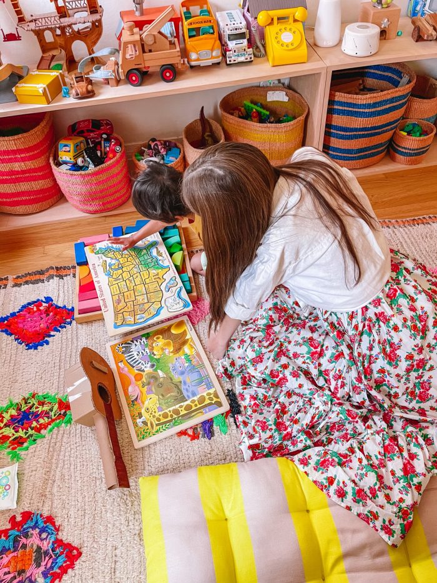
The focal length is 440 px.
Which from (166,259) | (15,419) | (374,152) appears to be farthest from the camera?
(374,152)

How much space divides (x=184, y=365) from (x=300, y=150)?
2.20ft

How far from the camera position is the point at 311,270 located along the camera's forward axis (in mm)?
947

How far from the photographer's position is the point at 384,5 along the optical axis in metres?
1.53

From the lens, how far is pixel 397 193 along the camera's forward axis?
175 centimetres

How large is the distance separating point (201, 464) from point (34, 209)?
1.20 m

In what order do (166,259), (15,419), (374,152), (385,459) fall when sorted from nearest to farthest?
(385,459), (15,419), (166,259), (374,152)

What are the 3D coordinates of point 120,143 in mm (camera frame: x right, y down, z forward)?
(-375, -568, 1694)

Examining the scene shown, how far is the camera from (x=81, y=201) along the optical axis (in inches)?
66.2

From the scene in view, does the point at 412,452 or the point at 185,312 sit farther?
the point at 185,312

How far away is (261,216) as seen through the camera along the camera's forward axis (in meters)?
0.87

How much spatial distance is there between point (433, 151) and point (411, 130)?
0.59 ft

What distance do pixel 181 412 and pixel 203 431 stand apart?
78mm

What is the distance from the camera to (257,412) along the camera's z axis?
1.14m

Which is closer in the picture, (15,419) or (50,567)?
(50,567)

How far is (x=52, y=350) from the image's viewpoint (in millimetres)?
1364

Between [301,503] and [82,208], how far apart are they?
131 centimetres

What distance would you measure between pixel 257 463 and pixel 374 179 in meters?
1.29

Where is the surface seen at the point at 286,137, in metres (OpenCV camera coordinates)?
(0.25, -0.57, 1.64)

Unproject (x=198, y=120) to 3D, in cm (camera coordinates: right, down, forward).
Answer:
(-8, -68, 175)

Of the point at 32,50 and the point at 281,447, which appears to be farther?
the point at 32,50

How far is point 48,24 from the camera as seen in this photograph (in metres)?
1.43

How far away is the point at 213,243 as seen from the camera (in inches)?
35.4
